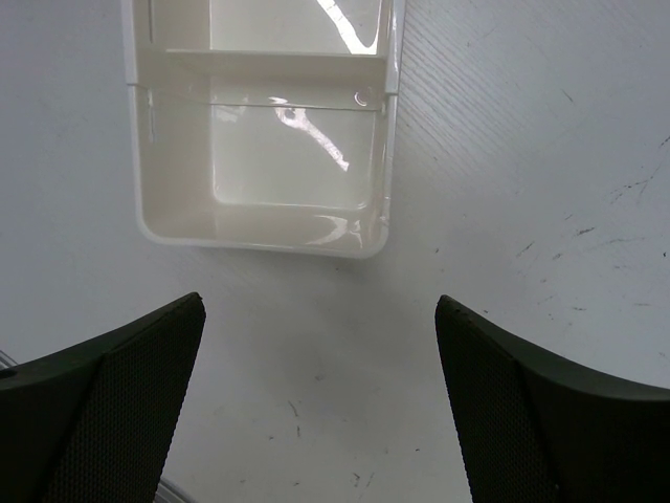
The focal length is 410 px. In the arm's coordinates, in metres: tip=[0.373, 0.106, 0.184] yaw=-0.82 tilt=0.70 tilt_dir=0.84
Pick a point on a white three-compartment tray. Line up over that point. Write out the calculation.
White three-compartment tray: pixel (264, 100)
Going straight down, the gripper lands at: (335, 261)
Offset right in the picture ≈ -0.060 m
Offset up in the picture ≈ 0.101 m
Picture right, in the arm's axes = (cos(yaw), sin(yaw)) = (cos(-0.82), sin(-0.82)) = (0.682, -0.731)
Picture up, in the arm's axes = (-sin(yaw), cos(yaw)) = (0.731, 0.682)
Move = offset right × picture right + offset up × picture up = -0.060 × (0.682, -0.731) + 0.101 × (0.731, 0.682) = (0.033, 0.113) m
Goal = tip + move = (0.373, 0.106) + (0.033, 0.113) = (0.406, 0.219) m
Distance to move = √(0.033² + 0.113²) = 0.118 m
Lined up before the move (within 0.02 m)? 0.118 ≥ 0.02, so no
